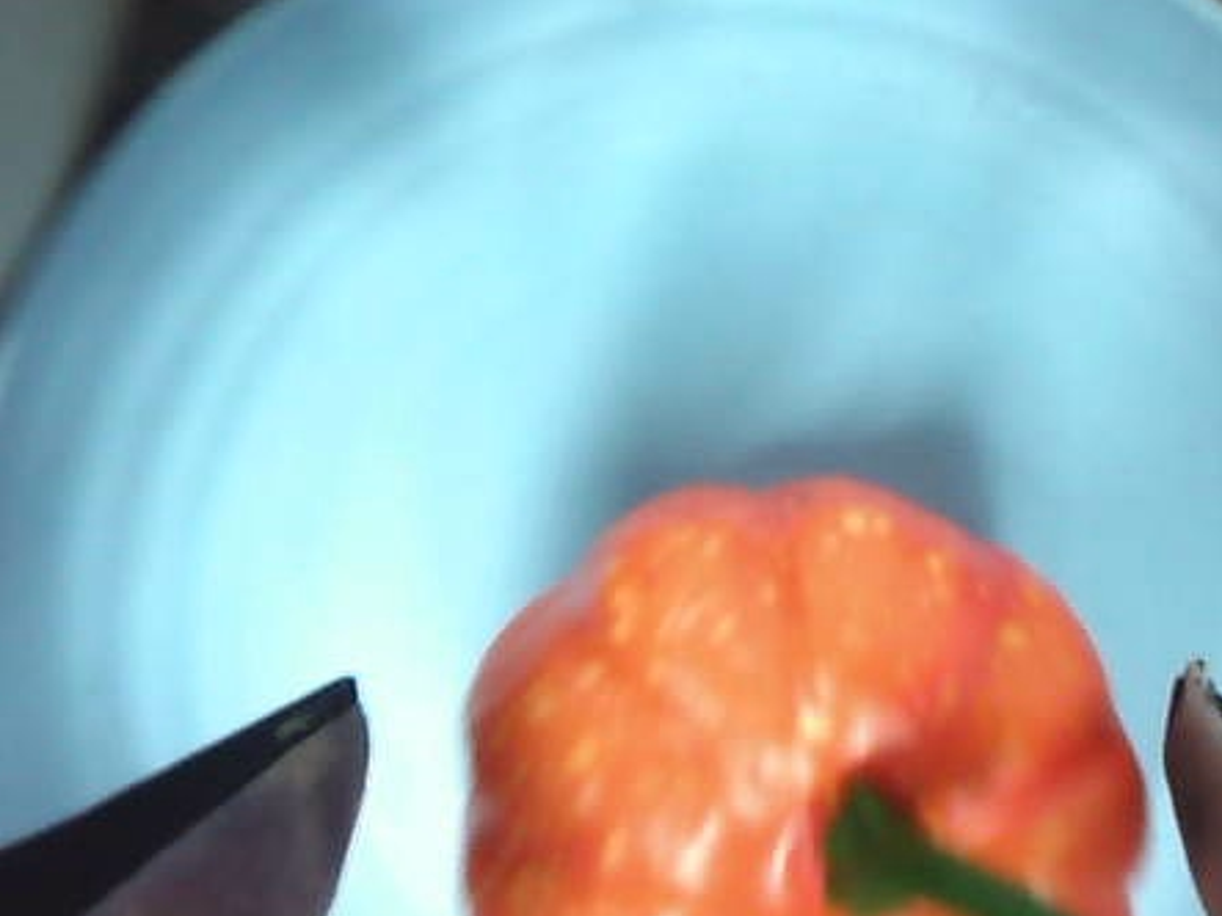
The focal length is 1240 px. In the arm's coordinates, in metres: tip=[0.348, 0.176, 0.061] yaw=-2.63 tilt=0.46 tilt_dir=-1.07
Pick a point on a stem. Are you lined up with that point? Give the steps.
Stem: pixel (886, 862)
Going straight down, the gripper lands at: (768, 711)
Gap right in the picture ≈ 0.012 m
Gap up in the picture ≈ -0.012 m
Picture right, in the arm's axes = (cos(yaw), sin(yaw)) = (cos(-2.63), sin(-2.63)) = (-0.872, -0.490)
Picture up, in the arm's axes = (-sin(yaw), cos(yaw)) = (0.490, -0.872)
Move = gap right × picture right + gap up × picture up = 0.012 × (-0.872, -0.490) + (-0.012) × (0.490, -0.872) = (-0.016, 0.005) m
Goal = tip + move = (0.348, 0.176) + (-0.016, 0.005) = (0.332, 0.181) m
Length of the move = √((-0.016)² + 0.005²) = 0.017 m
Lined up (within 0.02 m)? 0.017 < 0.02, so yes
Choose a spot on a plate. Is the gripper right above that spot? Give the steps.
Plate: pixel (641, 177)
Going straight down, the gripper lands at: (768, 711)
Gap right in the picture ≈ -0.018 m
Gap up in the picture ≈ 0.071 m
Picture right, in the arm's axes = (cos(yaw), sin(yaw)) = (cos(-2.63), sin(-2.63)) = (-0.872, -0.490)
Picture up, in the arm's axes = (-sin(yaw), cos(yaw)) = (0.490, -0.872)
Move = gap right × picture right + gap up × picture up = -0.018 × (-0.872, -0.490) + 0.071 × (0.490, -0.872) = (0.050, -0.053) m
Goal = tip + move = (0.348, 0.176) + (0.050, -0.053) = (0.398, 0.123) m
Length of the move = √(0.050² + (-0.053)²) = 0.073 m
Lined up (within 0.02 m)? 0.073 ≥ 0.02, so no
